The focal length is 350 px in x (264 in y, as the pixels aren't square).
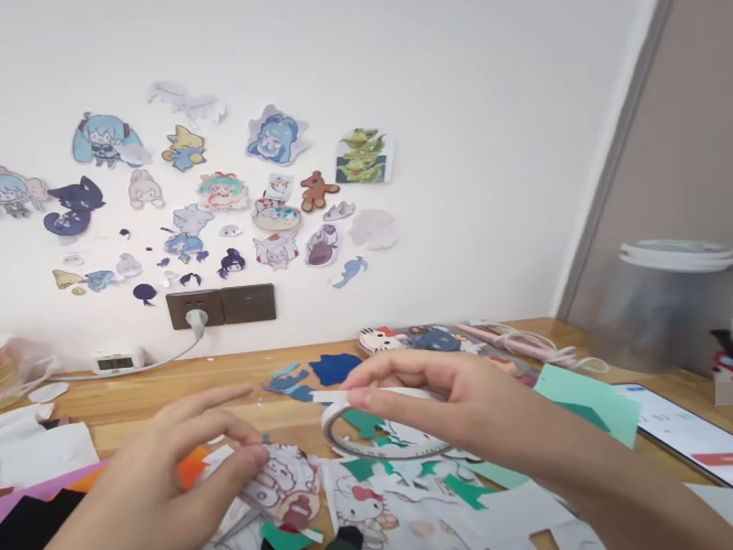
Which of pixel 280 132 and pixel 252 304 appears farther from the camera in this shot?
pixel 252 304

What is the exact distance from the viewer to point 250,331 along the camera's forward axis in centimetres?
57.5

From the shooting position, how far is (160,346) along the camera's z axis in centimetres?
50.4

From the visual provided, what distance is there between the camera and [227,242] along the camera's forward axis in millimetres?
482

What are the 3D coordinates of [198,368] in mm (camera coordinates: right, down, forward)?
(-266, 207, 521)

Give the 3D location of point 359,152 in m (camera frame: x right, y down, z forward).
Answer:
(-0.012, -0.229, 0.511)

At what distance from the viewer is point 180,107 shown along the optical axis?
37.5 cm

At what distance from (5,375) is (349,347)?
1.753ft

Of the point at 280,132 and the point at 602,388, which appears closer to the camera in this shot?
the point at 280,132

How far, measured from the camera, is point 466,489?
1.284 ft

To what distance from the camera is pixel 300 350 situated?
0.611 meters

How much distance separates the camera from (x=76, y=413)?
378mm

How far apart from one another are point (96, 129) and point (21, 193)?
0.148 meters

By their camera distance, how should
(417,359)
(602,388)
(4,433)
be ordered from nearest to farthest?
1. (417,359)
2. (4,433)
3. (602,388)

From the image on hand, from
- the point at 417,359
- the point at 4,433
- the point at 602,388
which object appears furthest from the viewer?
the point at 602,388

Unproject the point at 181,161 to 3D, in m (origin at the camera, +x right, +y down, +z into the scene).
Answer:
(-0.234, -0.199, 0.402)

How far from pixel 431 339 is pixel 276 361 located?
9.58 inches

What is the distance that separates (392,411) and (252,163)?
1.377ft

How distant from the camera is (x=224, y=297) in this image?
515 millimetres

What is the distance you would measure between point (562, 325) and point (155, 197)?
0.783 meters

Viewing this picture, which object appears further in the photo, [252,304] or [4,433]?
[252,304]

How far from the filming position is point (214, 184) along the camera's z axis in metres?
0.437

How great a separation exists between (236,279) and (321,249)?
14.7cm
